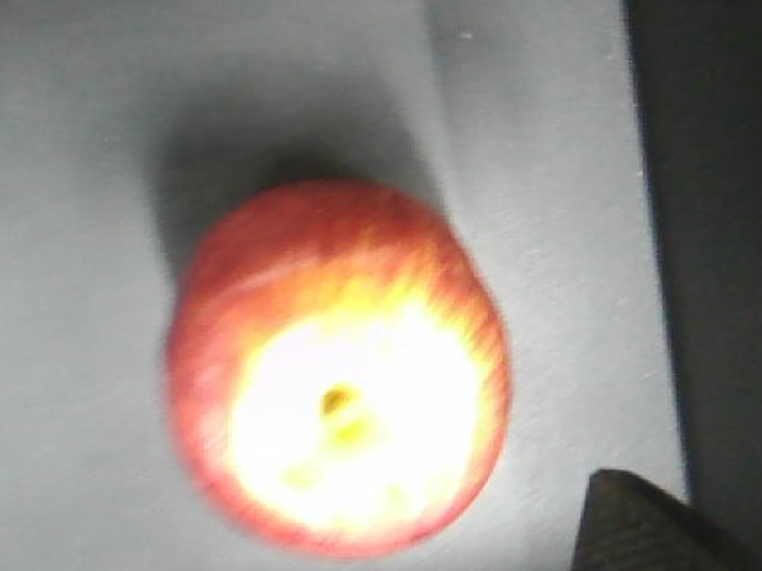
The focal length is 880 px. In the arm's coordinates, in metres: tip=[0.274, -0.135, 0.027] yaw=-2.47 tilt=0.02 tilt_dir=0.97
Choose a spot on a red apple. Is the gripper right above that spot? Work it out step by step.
Red apple: pixel (339, 365)
Spot straight below the gripper: (282, 373)
Offset right in the picture ≈ 0.010 m
Offset up in the picture ≈ 0.003 m
Picture right, in the arm's axes = (cos(yaw), sin(yaw)) = (cos(-2.47), sin(-2.47)) = (-0.783, -0.622)
Picture up, in the arm's axes = (-sin(yaw), cos(yaw)) = (0.622, -0.783)
Move = offset right · picture right + offset up · picture up = 0.010 · (-0.783, -0.622) + 0.003 · (0.622, -0.783) = (-0.006, -0.009) m
Goal = tip + move = (0.274, -0.135) + (-0.006, -0.009) = (0.268, -0.144) m
Length of the move = √((-0.006)² + (-0.009)²) = 0.011 m
Lined up (within 0.02 m)? 0.011 < 0.02, so yes
